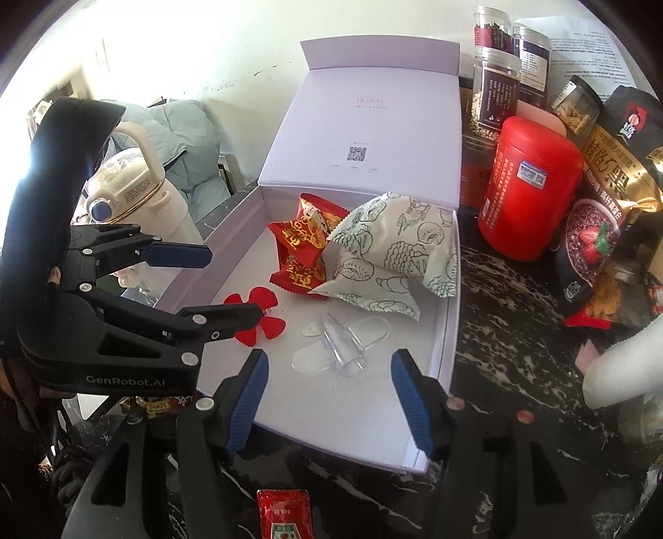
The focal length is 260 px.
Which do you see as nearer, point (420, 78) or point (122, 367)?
point (122, 367)

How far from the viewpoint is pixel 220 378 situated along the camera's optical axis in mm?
195

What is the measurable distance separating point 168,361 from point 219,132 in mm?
913

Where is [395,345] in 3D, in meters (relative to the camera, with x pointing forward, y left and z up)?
(0.199, -0.054, -0.048)

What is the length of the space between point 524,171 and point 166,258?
315 mm

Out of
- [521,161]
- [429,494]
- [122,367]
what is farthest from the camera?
[521,161]

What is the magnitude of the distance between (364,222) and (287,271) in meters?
0.079

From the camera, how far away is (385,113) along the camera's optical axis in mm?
244

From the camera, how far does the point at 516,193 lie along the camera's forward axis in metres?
0.193

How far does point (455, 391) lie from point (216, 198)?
867 mm

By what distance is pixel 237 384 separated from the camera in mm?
87

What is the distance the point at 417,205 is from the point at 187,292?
217mm

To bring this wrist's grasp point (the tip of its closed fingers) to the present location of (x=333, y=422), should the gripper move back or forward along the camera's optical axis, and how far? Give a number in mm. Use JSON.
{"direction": "forward", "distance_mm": 38}

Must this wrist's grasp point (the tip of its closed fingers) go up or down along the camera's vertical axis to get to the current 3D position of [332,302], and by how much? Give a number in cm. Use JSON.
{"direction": "up", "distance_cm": 2.3}

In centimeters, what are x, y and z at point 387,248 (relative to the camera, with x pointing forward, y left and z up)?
(17.5, -4.1, 2.7)

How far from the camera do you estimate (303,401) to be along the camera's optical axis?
0.180m

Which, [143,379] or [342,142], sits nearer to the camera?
[143,379]

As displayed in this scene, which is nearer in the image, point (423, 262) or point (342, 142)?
point (423, 262)

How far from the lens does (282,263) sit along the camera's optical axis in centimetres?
24.4

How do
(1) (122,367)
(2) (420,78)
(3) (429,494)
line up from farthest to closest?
(2) (420,78)
(3) (429,494)
(1) (122,367)

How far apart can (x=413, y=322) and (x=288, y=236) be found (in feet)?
0.436

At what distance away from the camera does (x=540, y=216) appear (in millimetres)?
187

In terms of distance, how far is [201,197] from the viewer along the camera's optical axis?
2.485ft

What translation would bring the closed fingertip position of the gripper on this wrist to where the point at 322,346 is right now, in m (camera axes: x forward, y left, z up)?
(0.077, 0.007, -0.012)

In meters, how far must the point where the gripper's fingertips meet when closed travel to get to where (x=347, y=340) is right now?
0.080

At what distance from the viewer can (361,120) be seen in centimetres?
25.1

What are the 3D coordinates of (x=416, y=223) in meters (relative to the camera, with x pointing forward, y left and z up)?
(0.175, -0.064, 0.047)
